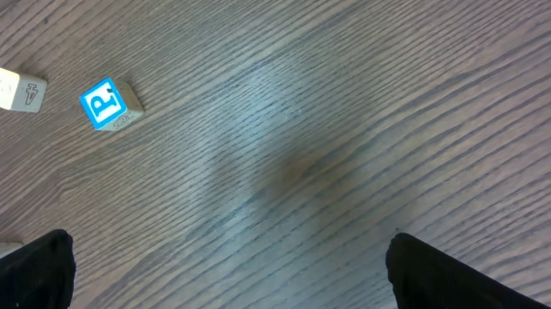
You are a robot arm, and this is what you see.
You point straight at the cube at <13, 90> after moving eighteen centimetres left and zero centimetres up.
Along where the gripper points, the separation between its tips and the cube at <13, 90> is sixteen centimetres.
